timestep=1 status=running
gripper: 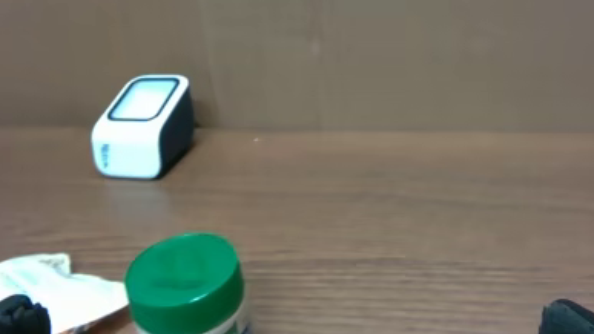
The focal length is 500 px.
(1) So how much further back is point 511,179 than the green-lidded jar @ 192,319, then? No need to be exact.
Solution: 9 inches
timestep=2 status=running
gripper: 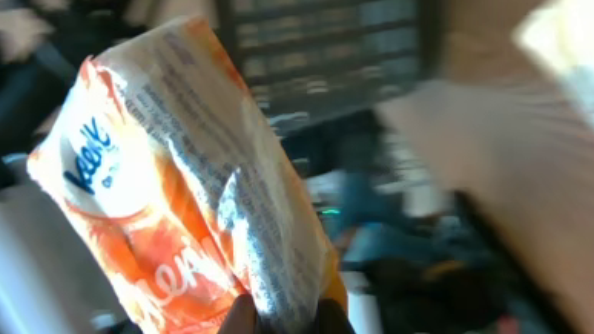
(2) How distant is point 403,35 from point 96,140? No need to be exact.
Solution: 21 inches
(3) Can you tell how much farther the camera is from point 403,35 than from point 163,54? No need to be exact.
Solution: 20 inches
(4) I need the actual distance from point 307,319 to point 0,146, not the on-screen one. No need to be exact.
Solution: 17 inches
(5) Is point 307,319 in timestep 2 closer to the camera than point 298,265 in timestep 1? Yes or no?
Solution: yes
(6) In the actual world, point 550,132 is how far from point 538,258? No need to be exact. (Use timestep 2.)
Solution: 5 inches
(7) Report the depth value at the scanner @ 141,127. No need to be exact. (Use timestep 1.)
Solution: 22 inches
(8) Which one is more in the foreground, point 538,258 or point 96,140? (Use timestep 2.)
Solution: point 96,140
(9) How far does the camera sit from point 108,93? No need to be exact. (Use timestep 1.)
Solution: 29 inches
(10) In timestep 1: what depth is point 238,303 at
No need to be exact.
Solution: 11 inches
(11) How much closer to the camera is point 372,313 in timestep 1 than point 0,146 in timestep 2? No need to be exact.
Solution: 3 inches
